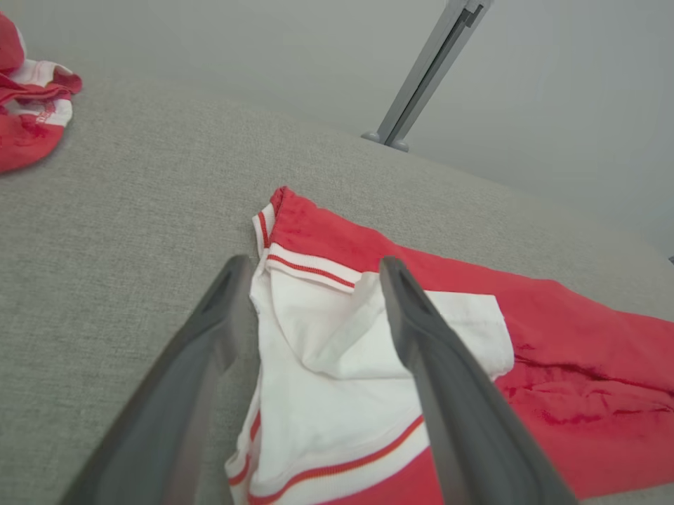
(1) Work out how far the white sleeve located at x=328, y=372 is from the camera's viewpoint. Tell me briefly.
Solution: Approximately 162 millimetres.
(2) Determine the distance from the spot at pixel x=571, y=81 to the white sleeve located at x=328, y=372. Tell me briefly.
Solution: Around 750 millimetres.
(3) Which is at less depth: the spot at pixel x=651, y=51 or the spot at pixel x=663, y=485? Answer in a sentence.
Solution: The spot at pixel x=663, y=485 is in front.
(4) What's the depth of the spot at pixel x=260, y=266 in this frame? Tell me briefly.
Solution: Estimated at 200 millimetres.
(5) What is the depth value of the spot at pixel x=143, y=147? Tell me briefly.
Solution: Estimated at 241 millimetres.
